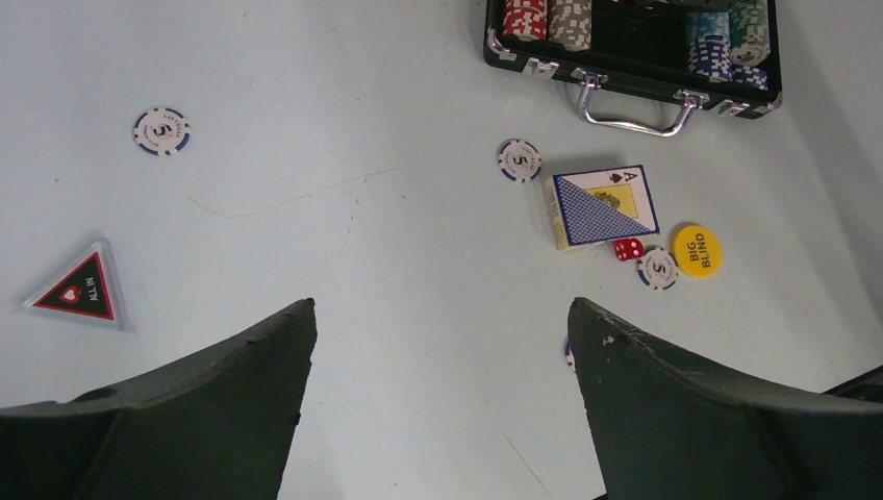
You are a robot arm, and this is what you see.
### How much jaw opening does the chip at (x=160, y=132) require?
Approximately 4.1 centimetres.

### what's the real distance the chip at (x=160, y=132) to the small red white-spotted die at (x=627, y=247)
Just about 40.7 centimetres.

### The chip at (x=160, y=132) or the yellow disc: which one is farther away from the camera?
The yellow disc is the more distant one.

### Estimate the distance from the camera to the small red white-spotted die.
Depth: 40.6 centimetres.

